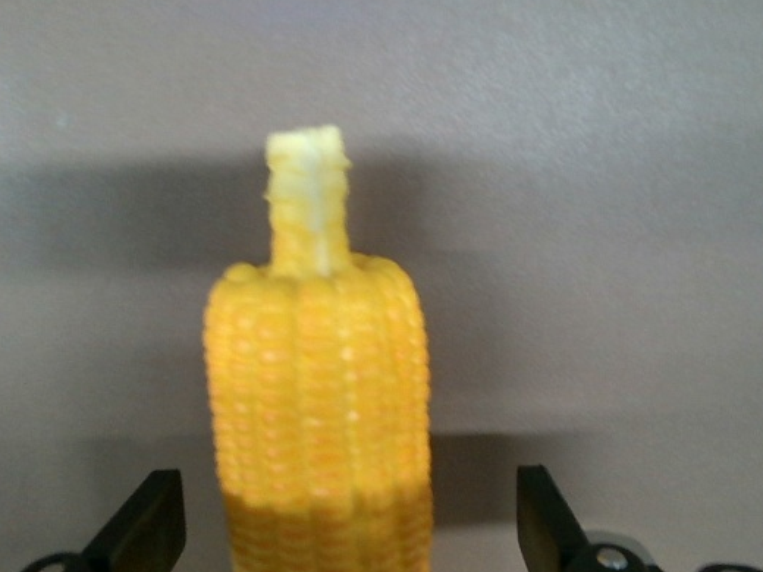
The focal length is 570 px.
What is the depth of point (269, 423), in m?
0.122
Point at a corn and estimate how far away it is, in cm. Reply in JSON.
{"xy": [316, 349], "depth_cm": 12.0}
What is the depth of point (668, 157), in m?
0.146
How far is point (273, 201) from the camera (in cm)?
12.9
